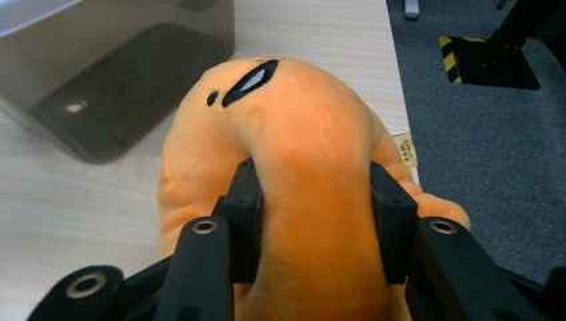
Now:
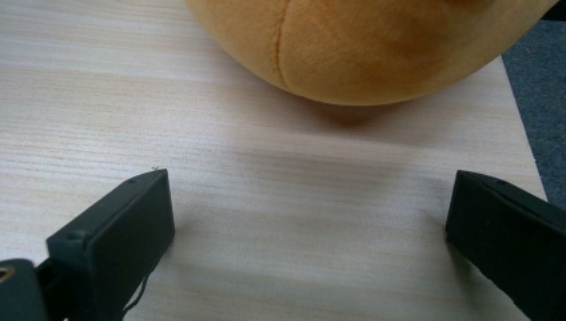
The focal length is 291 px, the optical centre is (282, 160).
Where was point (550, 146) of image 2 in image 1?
[529, 207]
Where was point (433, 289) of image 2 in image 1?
out of view
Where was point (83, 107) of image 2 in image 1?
hidden
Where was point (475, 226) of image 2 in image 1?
on the gripper
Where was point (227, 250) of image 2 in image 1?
out of view
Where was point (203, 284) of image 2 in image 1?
out of view
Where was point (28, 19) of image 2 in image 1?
[108, 197]
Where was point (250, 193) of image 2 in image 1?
out of view
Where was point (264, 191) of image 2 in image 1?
out of view
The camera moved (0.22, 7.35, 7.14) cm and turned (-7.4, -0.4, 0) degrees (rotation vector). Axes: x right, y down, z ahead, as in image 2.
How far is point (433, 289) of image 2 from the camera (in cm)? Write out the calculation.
In image 1: out of view, so can't triangulate
Depth by eye ~ 9.2 cm
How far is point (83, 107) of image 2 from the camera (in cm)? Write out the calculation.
In image 1: hidden, so can't triangulate
Depth by eye ~ 12.5 cm
